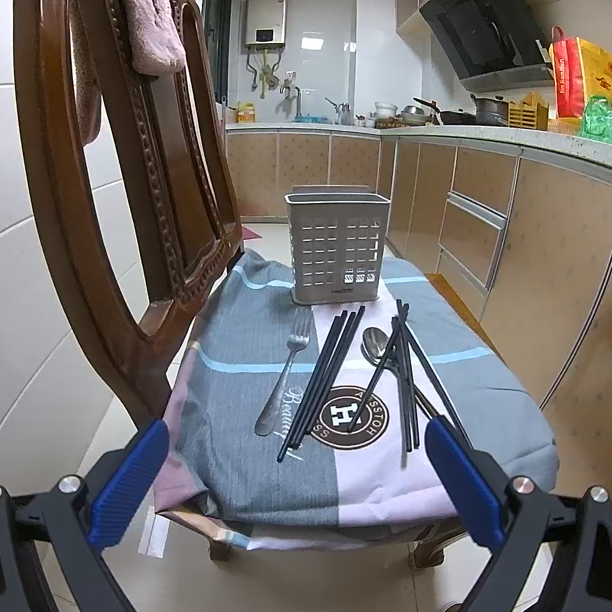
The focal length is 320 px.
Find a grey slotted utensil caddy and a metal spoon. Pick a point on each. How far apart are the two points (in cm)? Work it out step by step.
Grey slotted utensil caddy: pixel (335, 230), depth ~ 41.4 cm
Metal spoon: pixel (373, 345), depth ~ 36.9 cm
Difference in the image plane ~ 15.9 cm
Depth difference = 41.4 - 36.9 = 4.5 cm
Distance = sqrt(difference in the image plane**2 + depth difference**2) = sqrt(15.9**2 + 4.5**2) = 16.5 cm
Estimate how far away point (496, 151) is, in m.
0.718
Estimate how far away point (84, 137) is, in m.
0.232
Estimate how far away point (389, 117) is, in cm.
181.4
